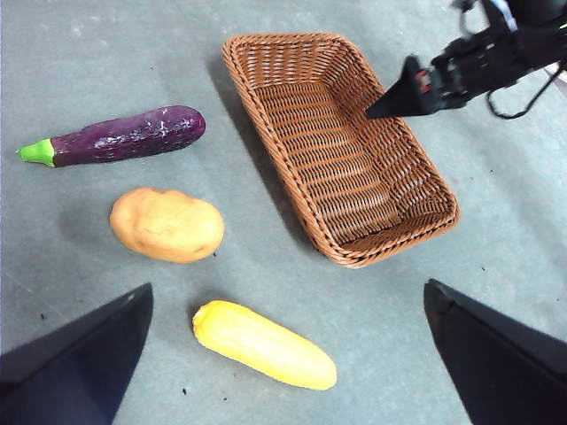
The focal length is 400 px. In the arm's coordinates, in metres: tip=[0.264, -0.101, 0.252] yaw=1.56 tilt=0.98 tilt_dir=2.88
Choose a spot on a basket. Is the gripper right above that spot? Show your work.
Basket: pixel (341, 146)
Spot straight below the gripper: (188, 403)
Error right in the image ~ 0.153 m
Error up in the image ~ 0.306 m
Image right, in the arm's axes = (cos(yaw), sin(yaw)) = (cos(1.56), sin(1.56)) = (0.011, 1.000)
Image up, in the arm's axes = (-sin(yaw), cos(yaw)) = (-1.000, 0.011)
Move = error right * image right + error up * image up = 0.153 * (0.011, 1.000) + 0.306 * (-1.000, 0.011) = (-0.304, 0.156) m
Target = tip + move = (0.264, -0.101) + (-0.304, 0.156) = (-0.040, 0.055) m
Length of the move = sqrt((-0.304)**2 + 0.156**2) = 0.342 m
Lined up (within 0.02 m)? 0.342 >= 0.02, so no
